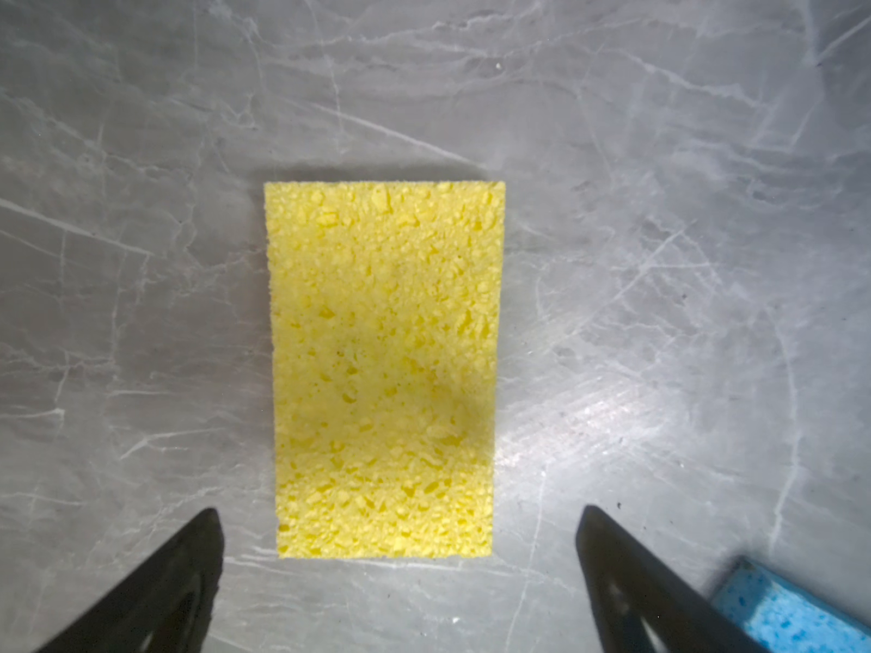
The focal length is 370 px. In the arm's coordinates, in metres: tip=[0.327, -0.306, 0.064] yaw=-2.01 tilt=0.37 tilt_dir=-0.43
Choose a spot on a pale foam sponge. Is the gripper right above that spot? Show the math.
Pale foam sponge: at (382, 254)
Where the gripper would land: (403, 471)
Gap right in the image: about -0.006 m
Gap up in the image: about 0.068 m
Image right, in the arm's axes = (cos(yaw), sin(yaw)) = (cos(-2.01), sin(-2.01)) = (-0.425, -0.905)
Image up, in the arm's axes = (-sin(yaw), cos(yaw)) = (0.905, -0.425)
Move = gap right * image right + gap up * image up = -0.006 * (-0.425, -0.905) + 0.068 * (0.905, -0.425) = (0.064, -0.023) m
New position = tip + move = (0.327, -0.306) + (0.064, -0.023) = (0.391, -0.329) m
Distance to move = sqrt(0.064^2 + (-0.023)^2) = 0.068 m
Lined up (within 0.02 m)? 0.068 >= 0.02, so no
